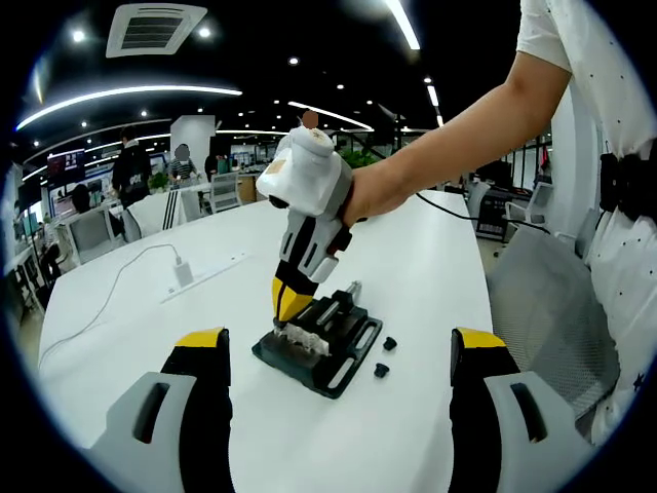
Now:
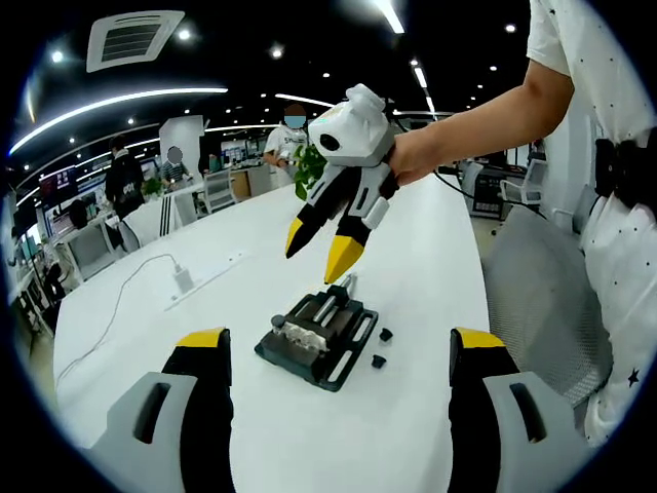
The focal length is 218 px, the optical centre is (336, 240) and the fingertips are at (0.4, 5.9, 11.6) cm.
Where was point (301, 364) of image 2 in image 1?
[301, 367]
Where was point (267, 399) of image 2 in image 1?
[262, 401]
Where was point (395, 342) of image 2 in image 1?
[399, 351]
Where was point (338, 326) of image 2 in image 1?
[341, 331]
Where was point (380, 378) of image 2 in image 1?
[382, 387]
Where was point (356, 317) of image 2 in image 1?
[360, 325]
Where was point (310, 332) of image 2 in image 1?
[313, 335]
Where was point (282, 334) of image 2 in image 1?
[283, 335]
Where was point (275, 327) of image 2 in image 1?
[276, 327]
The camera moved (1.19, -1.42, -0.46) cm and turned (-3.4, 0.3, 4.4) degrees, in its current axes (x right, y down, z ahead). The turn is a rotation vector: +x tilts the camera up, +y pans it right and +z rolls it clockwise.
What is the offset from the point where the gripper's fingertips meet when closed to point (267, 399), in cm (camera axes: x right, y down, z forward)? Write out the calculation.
Match in image 1: (262, 401)
Lens distortion: significant, but it mostly cancels in the depth
Without the rotation = (262, 401) rotated by (3.4, -0.3, -4.4) degrees = (275, 387)
Disparity in y = 387 - 399 = -12 px
Pixels from centre = 387 - 240 = 147 px
Depth = (focal length · move down - pixels from centre · move ahead) / disparity = (218 · (-1.42) - 147 · (-0.46)) / (-12) = (-309.56 - (-67.62)) / (-12) = -241.94 / (-12) = 20.2 cm
Right of the camera ≈ -8.4 cm
Down from the camera ≈ 19.2 cm
Offset = (right, down, depth) - fingertips = (-8.4, 19.2, 20.2) - (0.4, 5.9, 11.6) = (-8.8, 13.3, 8.6) cm
Would closing now pinch that exact spot? no
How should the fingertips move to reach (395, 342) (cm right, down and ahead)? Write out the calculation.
Match in image 1: (399, 351)
Lens distortion: too large to triangulate
Estimated depth ≈ 27.8 cm
Right of the camera ≈ 8.4 cm
Down from the camera ≈ 14.5 cm
Offset = (right, down, depth) - fingertips = (8.4, 14.5, 27.8) - (0.4, 5.9, 11.6) = (8.0, 8.6, 16.2) cm
Would closing now pinch that exact spot? no
